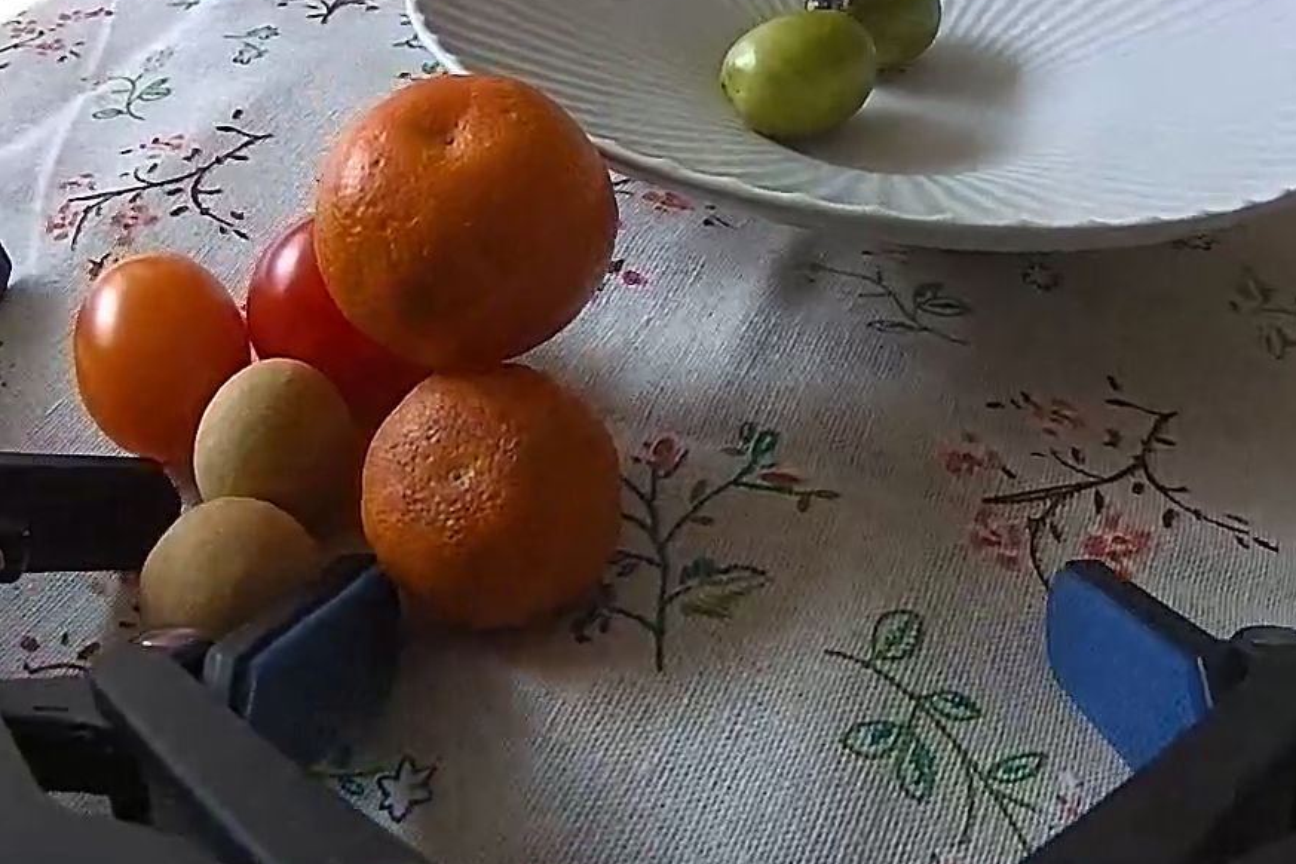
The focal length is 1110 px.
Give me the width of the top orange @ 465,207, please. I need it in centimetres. 4.0
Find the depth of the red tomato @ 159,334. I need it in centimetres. 15.6
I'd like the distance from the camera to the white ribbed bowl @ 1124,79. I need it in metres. 0.243
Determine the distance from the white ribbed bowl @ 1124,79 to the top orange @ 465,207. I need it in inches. 6.8
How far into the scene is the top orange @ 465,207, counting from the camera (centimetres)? 13.4
